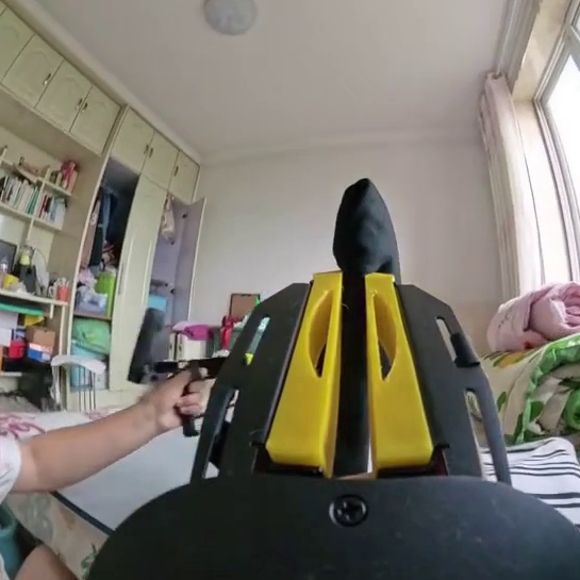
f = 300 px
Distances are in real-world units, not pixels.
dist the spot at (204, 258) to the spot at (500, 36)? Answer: ~498 cm
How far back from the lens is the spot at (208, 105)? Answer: It's roughly 386 cm from the lens.
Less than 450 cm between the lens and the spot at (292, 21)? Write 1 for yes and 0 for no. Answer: 1
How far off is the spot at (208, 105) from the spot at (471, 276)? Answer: Estimated: 436 cm.
